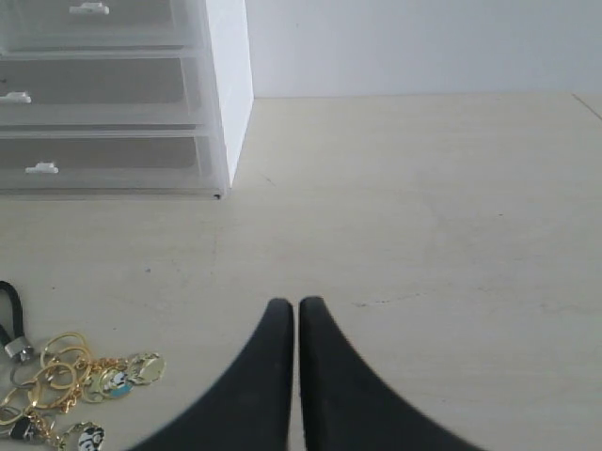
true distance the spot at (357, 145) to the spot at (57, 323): 365 mm
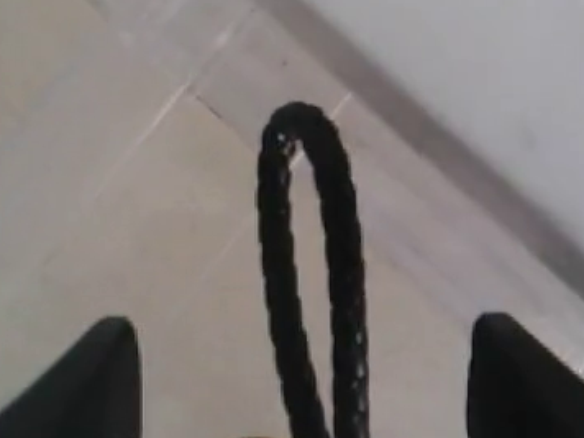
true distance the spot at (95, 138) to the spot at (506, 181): 254 mm
